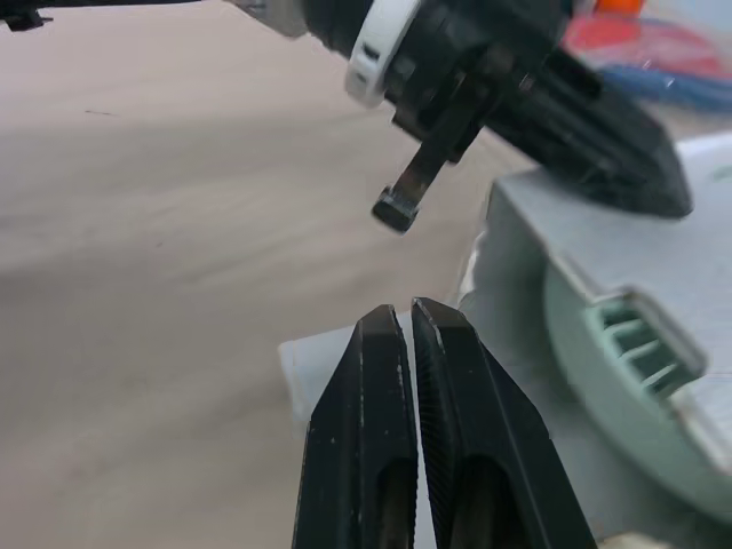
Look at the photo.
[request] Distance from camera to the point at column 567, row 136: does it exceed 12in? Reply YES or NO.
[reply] NO
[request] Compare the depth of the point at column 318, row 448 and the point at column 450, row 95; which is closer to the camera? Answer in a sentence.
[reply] In the depth comparison of the point at column 318, row 448 and the point at column 450, row 95, the closer one is the point at column 318, row 448.
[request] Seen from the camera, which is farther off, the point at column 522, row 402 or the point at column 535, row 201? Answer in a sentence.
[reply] For the point at column 522, row 402 versus the point at column 535, row 201, the deeper object is the point at column 535, row 201.
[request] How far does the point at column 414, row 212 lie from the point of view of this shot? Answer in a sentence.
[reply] Along the camera's viewing axis, the point at column 414, row 212 is 5.5in out.
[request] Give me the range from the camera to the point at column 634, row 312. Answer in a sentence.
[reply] The point at column 634, row 312 sits 5.0in from the camera.
